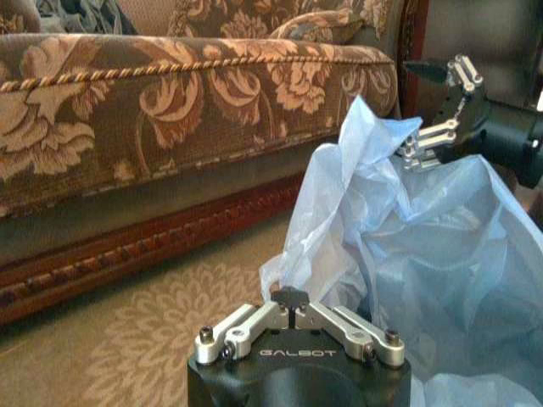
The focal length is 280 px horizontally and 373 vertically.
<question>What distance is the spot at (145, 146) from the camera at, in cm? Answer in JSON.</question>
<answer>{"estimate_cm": 55.3}</answer>
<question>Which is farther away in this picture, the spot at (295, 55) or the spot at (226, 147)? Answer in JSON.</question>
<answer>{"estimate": "spot at (295, 55)"}</answer>
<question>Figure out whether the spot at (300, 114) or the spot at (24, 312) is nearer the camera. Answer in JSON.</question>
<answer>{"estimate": "spot at (24, 312)"}</answer>
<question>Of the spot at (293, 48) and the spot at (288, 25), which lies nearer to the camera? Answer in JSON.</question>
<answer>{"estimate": "spot at (293, 48)"}</answer>
